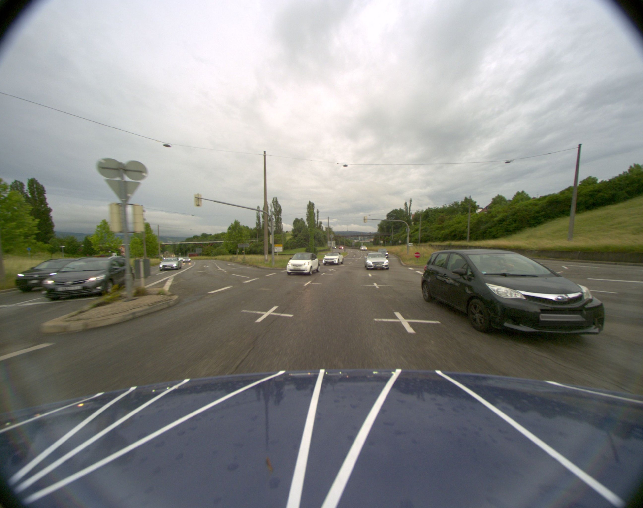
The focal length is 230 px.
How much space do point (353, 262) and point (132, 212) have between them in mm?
26298

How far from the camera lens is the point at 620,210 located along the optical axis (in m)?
27.9

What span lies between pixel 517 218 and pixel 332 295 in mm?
48139

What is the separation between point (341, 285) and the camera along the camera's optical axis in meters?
11.2

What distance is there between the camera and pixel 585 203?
1346 inches

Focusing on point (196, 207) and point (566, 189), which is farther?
point (566, 189)

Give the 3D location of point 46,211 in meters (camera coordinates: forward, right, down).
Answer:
(73.71, -90.20, -14.56)

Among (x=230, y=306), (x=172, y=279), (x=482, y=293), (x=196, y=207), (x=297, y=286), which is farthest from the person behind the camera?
(x=196, y=207)

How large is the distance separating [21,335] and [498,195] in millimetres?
103394

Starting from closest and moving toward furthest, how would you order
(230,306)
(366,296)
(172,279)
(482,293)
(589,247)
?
(482,293)
(230,306)
(366,296)
(172,279)
(589,247)

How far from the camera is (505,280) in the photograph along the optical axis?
16.1ft

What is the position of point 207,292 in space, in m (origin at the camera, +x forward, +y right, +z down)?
(9.72, -4.98, 1.55)

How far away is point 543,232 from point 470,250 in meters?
11.9

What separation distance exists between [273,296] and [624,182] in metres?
51.8

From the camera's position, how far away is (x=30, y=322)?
610 centimetres

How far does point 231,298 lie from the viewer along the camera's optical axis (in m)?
8.41

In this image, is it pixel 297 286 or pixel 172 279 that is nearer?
pixel 297 286

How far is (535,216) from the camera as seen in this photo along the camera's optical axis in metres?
39.0

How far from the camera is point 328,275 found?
1547 centimetres

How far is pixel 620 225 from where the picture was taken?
78.8 ft

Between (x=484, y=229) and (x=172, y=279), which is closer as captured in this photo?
(x=172, y=279)

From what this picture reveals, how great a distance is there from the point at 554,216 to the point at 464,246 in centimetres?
1427

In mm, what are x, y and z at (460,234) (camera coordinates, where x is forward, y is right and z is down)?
(59011, 35964, -5897)
